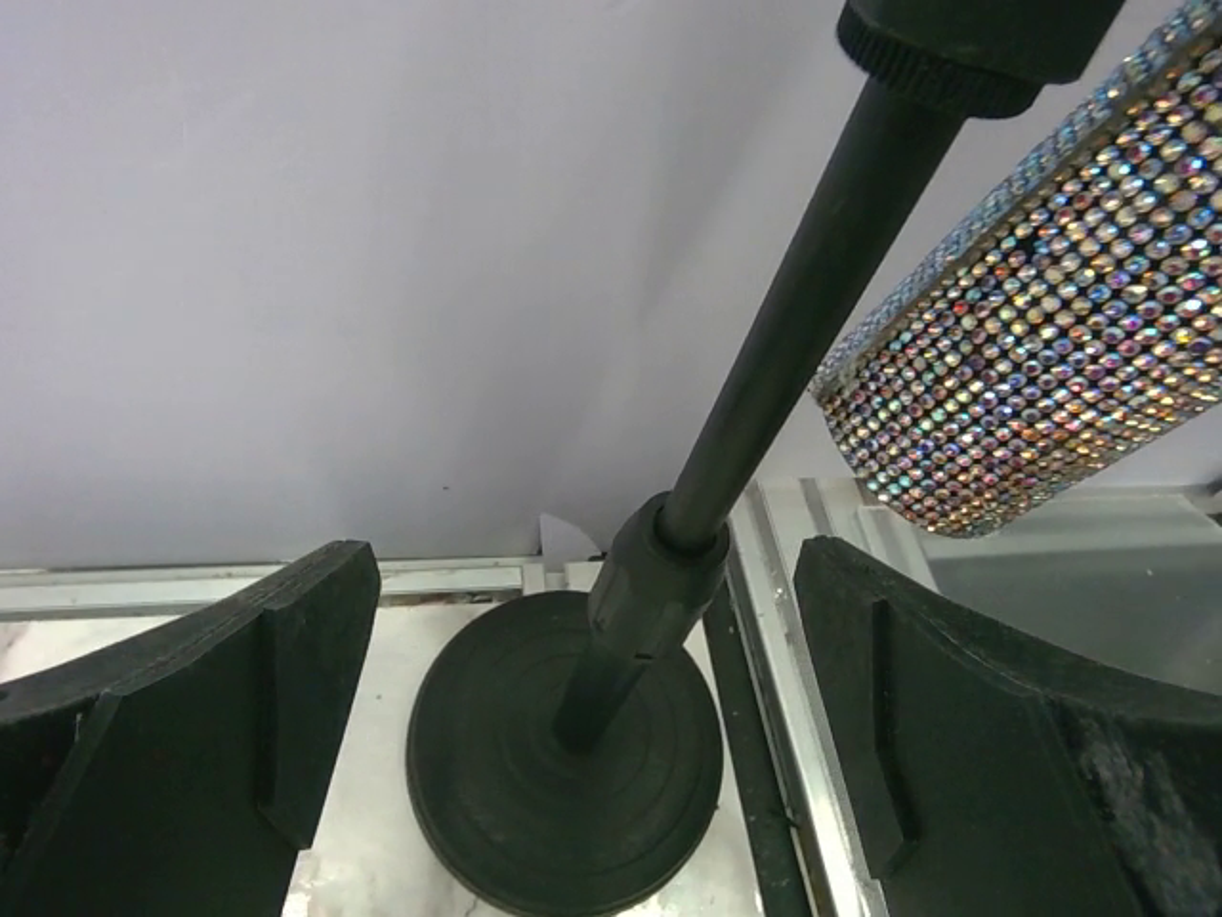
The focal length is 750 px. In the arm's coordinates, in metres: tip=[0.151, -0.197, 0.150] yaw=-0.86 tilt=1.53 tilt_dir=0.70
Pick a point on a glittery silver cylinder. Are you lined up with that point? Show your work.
Glittery silver cylinder: at (1051, 342)
Spot straight below the gripper: (535, 751)
Error right in the image ≈ 0.045 m
Error up in the image ≈ -0.011 m (measured in the arm's xy plane; from this camera angle, the point appears above the landing spot)
Image right, in the arm's axes = (cos(yaw), sin(yaw)) = (cos(-0.86), sin(-0.86)) = (0.652, -0.758)
Image up, in the arm's axes = (-sin(yaw), cos(yaw)) = (0.758, 0.652)
Move = error right * image right + error up * image up = 0.045 * (0.652, -0.758) + (-0.011) * (0.758, 0.652) = (0.021, -0.041) m
Target = tip + move = (0.151, -0.197) + (0.021, -0.041) = (0.172, -0.238) m
Length of the move = sqrt(0.021^2 + (-0.041)^2) = 0.046 m
Lined up (within 0.02 m)? 0.046 >= 0.02, so no
